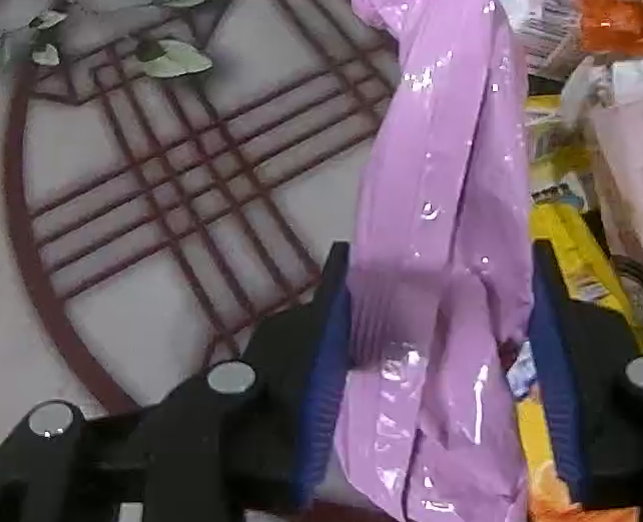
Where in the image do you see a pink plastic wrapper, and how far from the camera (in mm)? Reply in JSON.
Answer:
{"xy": [440, 197], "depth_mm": 114}

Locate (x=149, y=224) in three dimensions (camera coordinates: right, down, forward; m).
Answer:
(-0.075, -0.013, 0.263)

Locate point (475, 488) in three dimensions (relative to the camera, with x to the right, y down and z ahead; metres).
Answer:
(0.030, 0.050, 0.124)

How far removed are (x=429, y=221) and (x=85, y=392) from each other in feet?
0.584

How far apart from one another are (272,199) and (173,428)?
19.5 cm

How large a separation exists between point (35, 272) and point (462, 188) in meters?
0.209

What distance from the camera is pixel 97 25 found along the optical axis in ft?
1.013

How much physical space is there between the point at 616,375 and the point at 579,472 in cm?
1.8

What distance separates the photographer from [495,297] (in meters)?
0.119

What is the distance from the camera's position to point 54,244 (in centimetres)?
25.8

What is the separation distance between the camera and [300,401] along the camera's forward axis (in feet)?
0.288

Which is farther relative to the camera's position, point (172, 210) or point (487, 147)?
point (172, 210)

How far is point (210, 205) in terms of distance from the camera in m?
0.266

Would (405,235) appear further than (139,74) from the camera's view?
No

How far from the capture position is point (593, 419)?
78 millimetres

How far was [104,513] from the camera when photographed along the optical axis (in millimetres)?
82

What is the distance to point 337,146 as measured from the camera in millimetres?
278
